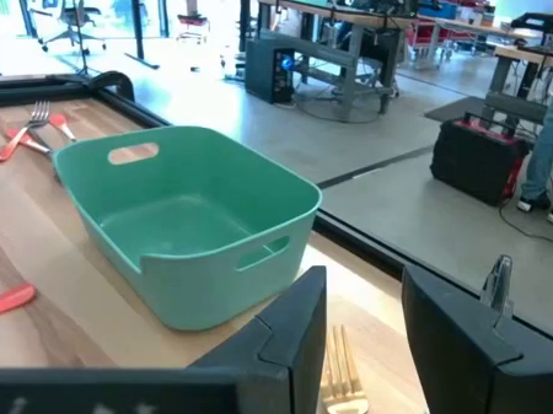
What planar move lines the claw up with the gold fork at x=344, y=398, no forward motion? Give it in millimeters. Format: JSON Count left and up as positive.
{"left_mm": 5, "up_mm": -136}
